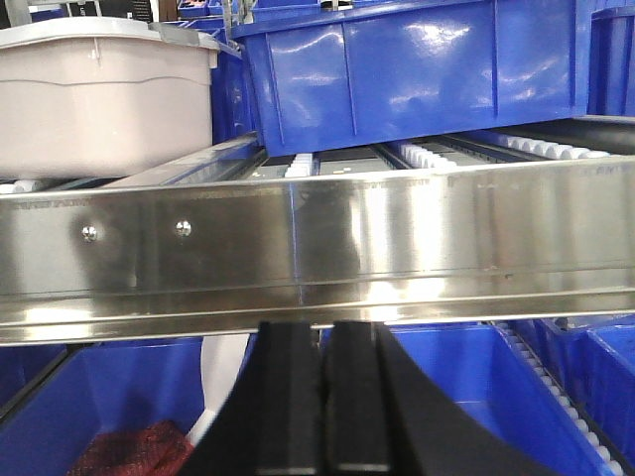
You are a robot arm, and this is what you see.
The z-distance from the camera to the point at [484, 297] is 12.2 inches.
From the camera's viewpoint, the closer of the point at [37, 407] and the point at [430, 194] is the point at [430, 194].
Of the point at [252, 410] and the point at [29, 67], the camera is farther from the point at [29, 67].
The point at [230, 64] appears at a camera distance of 30.7 inches.
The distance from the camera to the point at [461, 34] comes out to 24.6 inches.
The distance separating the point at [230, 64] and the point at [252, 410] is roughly 30.0 inches.
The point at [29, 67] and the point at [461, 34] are 19.4 inches apart.
